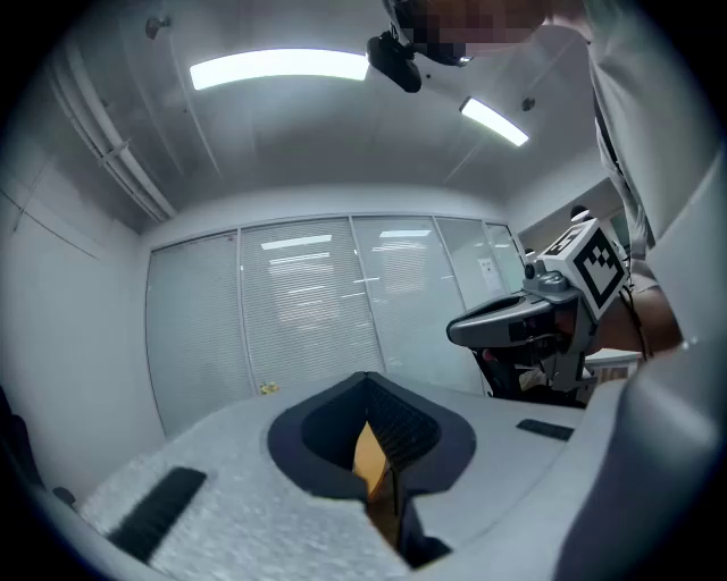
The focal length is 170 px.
Quick one: depth of the spot at column 217, row 207? Report lengths in meters. 1.32
Which one is closer up, the spot at column 302, row 162 or the spot at column 332, row 345? spot at column 332, row 345
In the actual world, the spot at column 332, row 345 is how far from the spot at column 302, row 162? Report lengths in meters. 1.96
Work out how far the spot at column 464, row 179 is from the camera's viewpoint. Report lengths in meters. 2.27
Distance, the spot at column 217, row 207 to the spot at column 464, row 179? Report lengths in meters. 3.40
